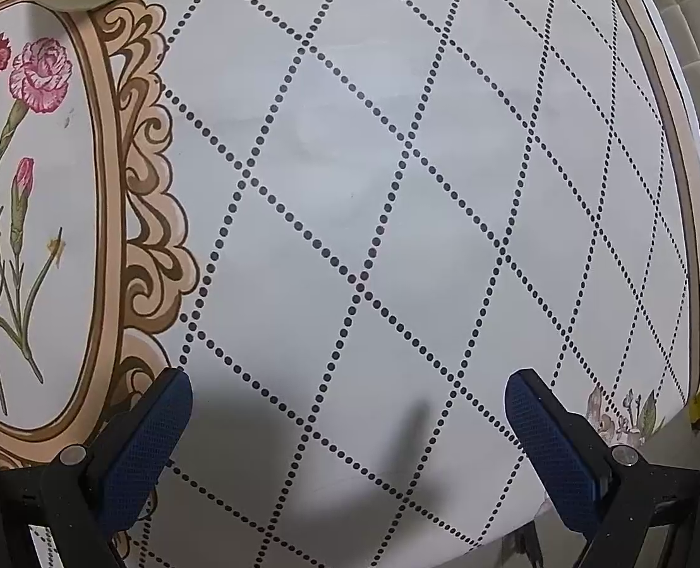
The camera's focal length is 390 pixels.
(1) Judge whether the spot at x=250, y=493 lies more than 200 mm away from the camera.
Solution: No.
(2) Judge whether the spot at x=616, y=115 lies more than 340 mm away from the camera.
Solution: No.
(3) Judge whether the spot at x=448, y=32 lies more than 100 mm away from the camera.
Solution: Yes.
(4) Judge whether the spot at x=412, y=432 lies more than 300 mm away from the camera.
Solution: No.
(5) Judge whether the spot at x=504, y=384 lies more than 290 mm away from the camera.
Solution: No.
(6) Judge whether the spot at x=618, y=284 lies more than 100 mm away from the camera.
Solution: Yes.
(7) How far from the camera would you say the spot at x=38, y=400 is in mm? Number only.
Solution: 130
